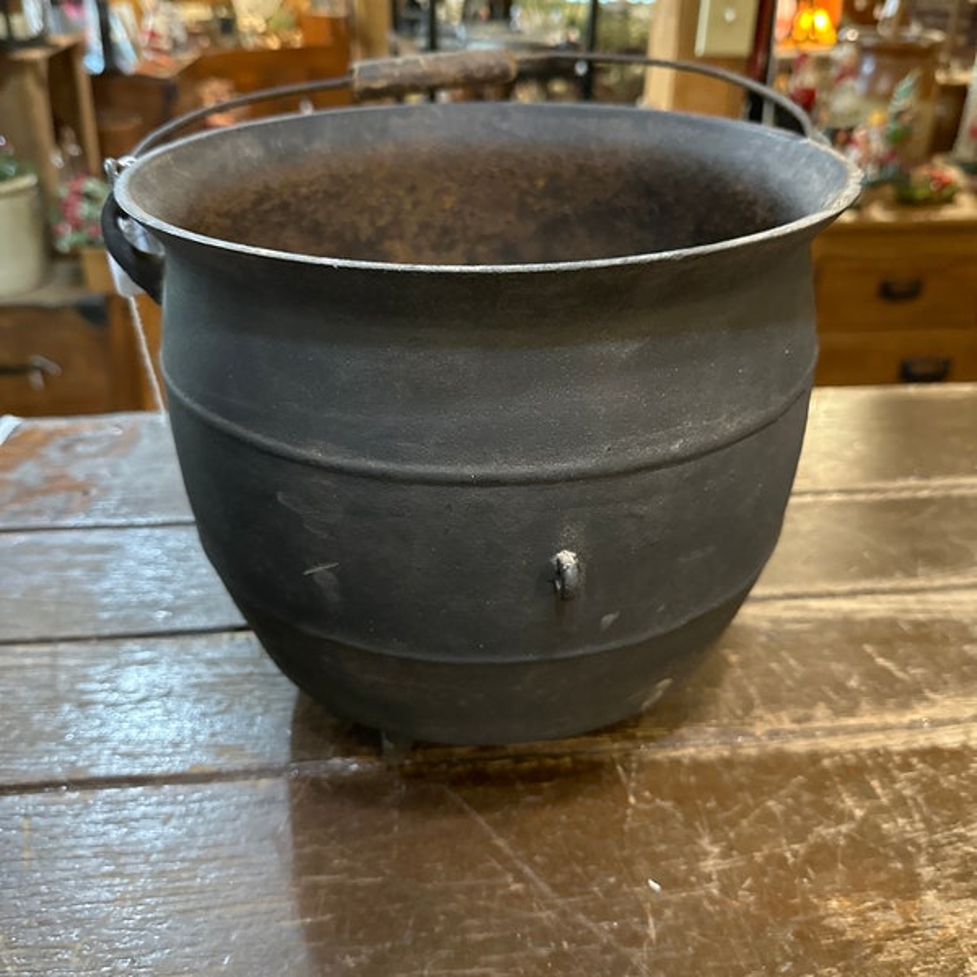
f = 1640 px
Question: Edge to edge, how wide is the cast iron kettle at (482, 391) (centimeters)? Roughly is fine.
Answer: 24 cm

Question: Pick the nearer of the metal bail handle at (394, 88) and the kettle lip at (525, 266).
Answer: the kettle lip

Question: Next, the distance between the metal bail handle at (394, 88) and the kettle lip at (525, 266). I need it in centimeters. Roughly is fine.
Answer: 23 cm

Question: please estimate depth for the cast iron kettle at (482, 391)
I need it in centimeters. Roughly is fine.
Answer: 55 cm

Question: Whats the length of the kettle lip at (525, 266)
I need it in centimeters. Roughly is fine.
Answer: 25 cm

